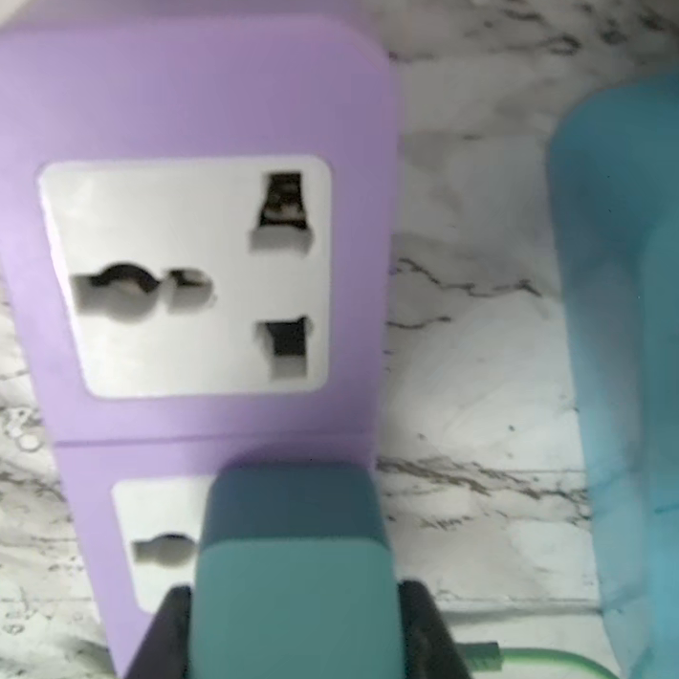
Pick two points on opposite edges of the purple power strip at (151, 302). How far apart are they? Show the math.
Actual size ≈ 4.8 cm
Edge pixels: (21, 341), (390, 233)
Size in pixels = √((390 − 21)² + (341 − 233)²) = 384 px
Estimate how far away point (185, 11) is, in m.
0.067
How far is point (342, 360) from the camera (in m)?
0.086
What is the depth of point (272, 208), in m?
0.077
